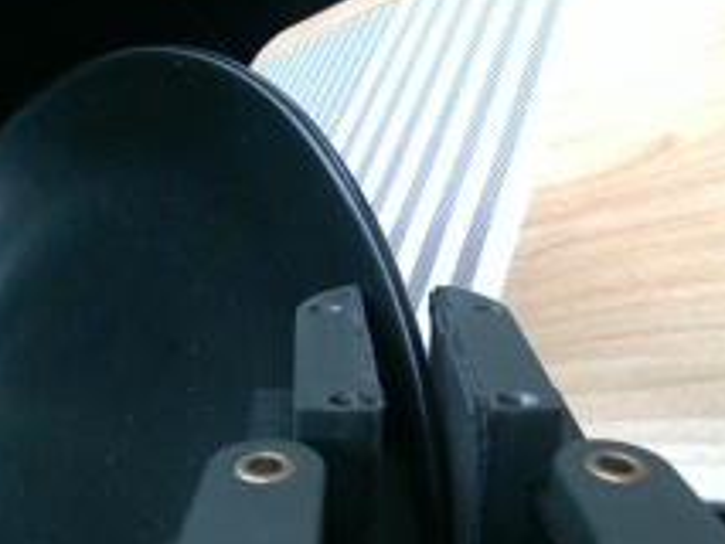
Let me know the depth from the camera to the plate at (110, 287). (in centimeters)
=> 18.3 centimeters
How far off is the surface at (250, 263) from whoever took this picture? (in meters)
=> 0.150 meters
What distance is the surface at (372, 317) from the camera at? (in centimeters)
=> 10.0 centimeters
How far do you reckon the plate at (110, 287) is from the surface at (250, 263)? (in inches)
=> 2.1 inches
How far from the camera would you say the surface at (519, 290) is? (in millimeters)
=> 270 millimeters
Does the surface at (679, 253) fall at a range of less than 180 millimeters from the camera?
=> no
